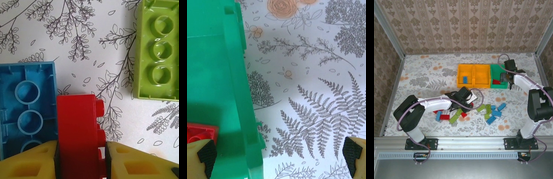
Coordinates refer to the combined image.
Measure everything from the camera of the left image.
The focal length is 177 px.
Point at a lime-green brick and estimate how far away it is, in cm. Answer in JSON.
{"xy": [161, 51], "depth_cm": 11.7}
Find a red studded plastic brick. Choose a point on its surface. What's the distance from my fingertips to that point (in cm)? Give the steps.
Where the fingertips would meet: at (82, 149), depth ≈ 9.4 cm
Red studded plastic brick: at (79, 131), depth ≈ 8.2 cm
Ahead = object depth − fingertip depth = 8.2 − 9.4 = -1.2 cm
Right of the fingertips ≈ -0.2 cm
Down from the fingertips ≈ -1.3 cm
Total distance = √(ahead² + right² + down²) = √((-1.2)² + (-0.2)² + (-1.3)²) = 1.8 cm
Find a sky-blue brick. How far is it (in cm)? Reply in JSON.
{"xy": [26, 103], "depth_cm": 10.1}
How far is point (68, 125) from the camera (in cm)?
8.2
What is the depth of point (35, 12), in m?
0.121
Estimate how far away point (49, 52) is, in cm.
12.0
